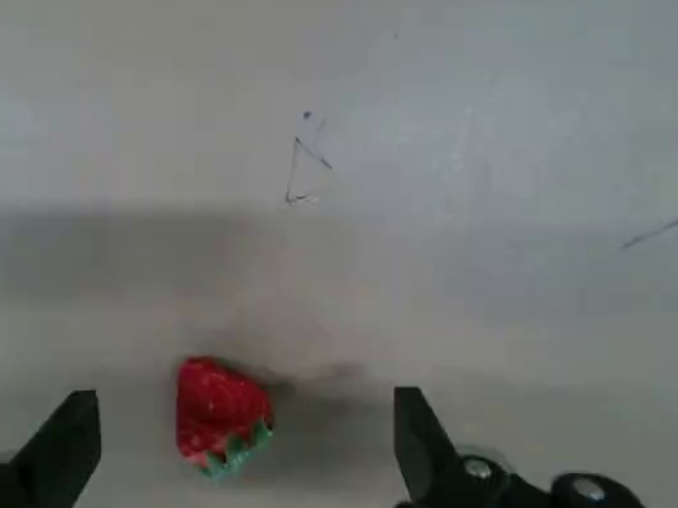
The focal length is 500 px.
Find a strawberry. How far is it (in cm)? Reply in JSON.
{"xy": [221, 412], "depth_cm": 15.6}
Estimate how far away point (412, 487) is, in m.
0.120
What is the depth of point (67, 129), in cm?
16.8
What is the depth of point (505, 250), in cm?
16.8
